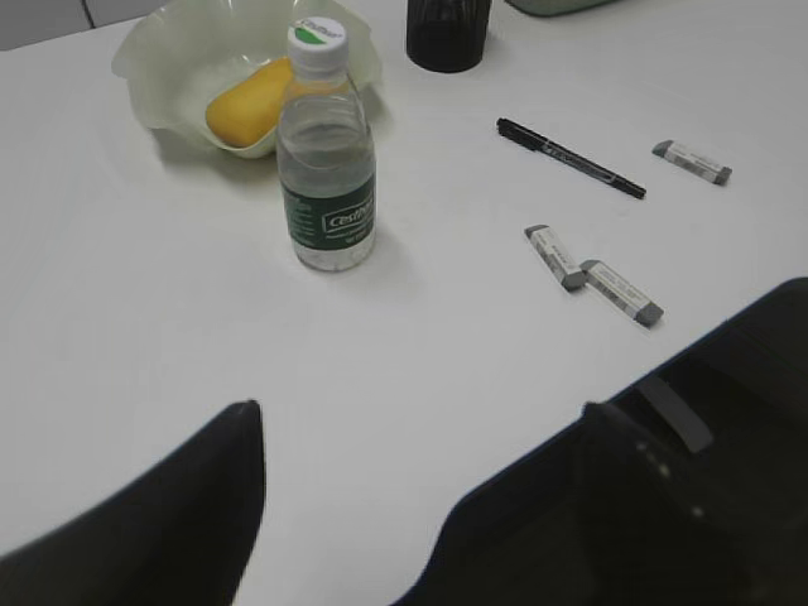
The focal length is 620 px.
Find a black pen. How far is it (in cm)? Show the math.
Position in the image: (514, 131)
Edges: (498, 123), (642, 197)
Apparent span = √((642 - 498)² + (197 - 123)²) = 162 px
True span ≈ 13.7 cm
Depth = focal length · true span / apparent span = 620 · 13.7 / 162 = 52.4 cm
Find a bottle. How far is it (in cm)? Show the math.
Position in the image: (326, 160)
Edges: (277, 144), (373, 144)
Apparent span = 373 - 277 = 96 px
True span ≈ 5.6 cm
Depth = focal length · true span / apparent span = 620 · 5.6 / 96 = 36.2 cm
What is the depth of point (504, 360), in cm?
40.0
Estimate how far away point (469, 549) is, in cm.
32.8
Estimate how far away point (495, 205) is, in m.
0.488
